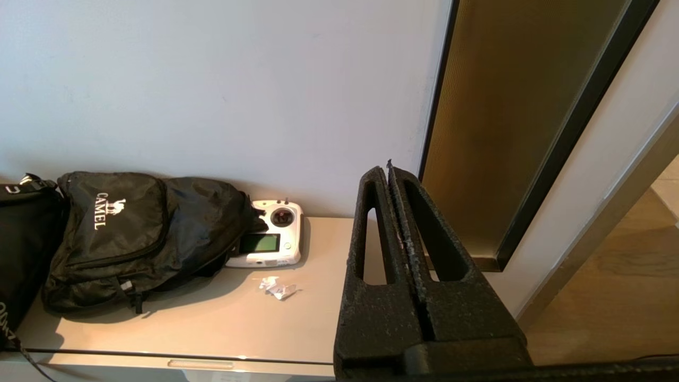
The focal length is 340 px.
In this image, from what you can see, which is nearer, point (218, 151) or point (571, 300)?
point (218, 151)

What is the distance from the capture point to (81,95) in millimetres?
630

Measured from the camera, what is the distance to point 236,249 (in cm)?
71.4

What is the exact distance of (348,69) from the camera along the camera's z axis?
0.563m

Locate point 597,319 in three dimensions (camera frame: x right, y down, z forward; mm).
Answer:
(1140, 560, 1502)

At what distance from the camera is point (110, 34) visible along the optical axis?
0.544 meters

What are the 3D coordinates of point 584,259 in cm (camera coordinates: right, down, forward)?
(65.3, 17.8, 90.9)

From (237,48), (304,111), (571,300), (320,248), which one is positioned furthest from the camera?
(571,300)

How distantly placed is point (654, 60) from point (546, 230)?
44.6 cm

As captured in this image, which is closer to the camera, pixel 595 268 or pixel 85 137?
pixel 85 137

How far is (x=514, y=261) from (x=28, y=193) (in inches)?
45.89

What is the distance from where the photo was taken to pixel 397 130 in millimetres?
647

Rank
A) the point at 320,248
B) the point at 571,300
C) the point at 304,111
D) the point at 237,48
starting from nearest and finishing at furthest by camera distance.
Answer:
the point at 237,48, the point at 304,111, the point at 320,248, the point at 571,300

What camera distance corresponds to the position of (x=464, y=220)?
0.870 meters

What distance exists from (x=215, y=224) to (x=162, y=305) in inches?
7.63

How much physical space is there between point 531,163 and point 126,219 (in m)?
0.834

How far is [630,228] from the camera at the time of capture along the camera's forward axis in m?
1.807

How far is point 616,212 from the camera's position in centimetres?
75.9

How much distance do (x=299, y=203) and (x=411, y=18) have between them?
471 mm

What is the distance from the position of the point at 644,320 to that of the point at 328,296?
163.9cm

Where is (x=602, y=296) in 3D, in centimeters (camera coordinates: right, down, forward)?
(121.1, 48.1, 156.7)

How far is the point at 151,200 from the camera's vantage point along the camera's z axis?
71.2 centimetres

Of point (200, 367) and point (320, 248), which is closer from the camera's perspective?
point (200, 367)
